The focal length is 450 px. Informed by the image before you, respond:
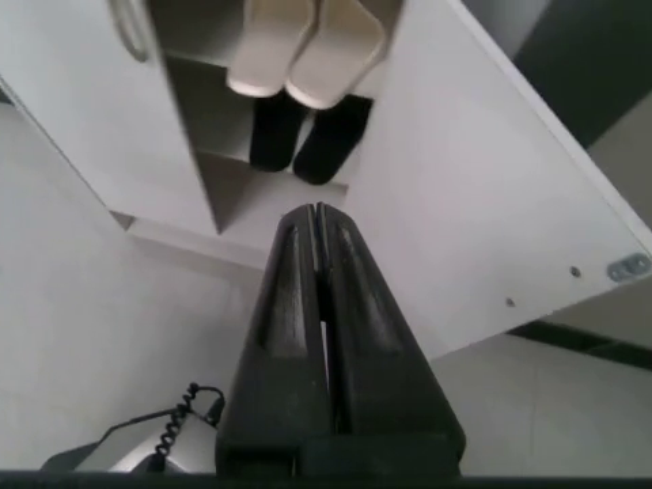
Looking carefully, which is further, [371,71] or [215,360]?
[215,360]

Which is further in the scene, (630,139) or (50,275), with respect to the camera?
(50,275)

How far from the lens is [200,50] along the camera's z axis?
0.587 meters

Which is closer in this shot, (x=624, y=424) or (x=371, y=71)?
(x=371, y=71)

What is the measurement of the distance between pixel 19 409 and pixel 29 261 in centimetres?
35.8

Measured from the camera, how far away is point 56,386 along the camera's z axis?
99.5 centimetres

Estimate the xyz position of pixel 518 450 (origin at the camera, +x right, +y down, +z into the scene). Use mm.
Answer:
(409, 443, 994)

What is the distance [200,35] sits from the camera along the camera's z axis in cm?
59.9

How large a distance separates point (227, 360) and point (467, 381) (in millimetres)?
548

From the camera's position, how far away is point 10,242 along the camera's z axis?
1064 millimetres

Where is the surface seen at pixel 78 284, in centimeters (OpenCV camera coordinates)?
(-61.9, 10.0, 104.8)

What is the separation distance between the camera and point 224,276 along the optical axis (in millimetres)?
1072

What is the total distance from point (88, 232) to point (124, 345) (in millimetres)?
306

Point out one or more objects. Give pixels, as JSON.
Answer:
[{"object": "open door", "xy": [491, 203]}]

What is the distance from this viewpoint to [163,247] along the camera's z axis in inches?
42.74

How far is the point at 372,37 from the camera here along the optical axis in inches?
21.83

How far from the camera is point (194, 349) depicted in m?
1.036

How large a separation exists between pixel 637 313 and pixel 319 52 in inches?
26.93
